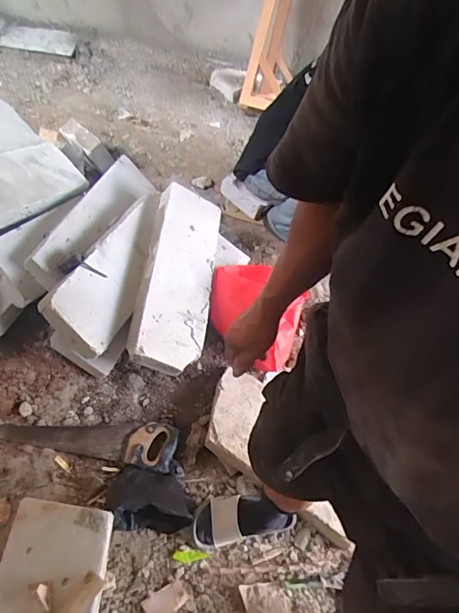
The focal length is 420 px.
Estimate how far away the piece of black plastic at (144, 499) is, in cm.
105.5
